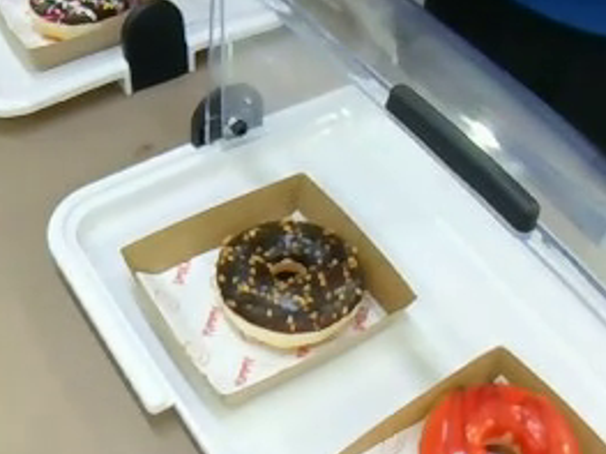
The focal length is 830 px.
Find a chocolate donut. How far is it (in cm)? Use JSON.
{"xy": [289, 277], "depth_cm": 51.2}
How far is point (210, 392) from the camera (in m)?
0.486
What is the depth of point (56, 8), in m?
0.687
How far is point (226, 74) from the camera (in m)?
0.550
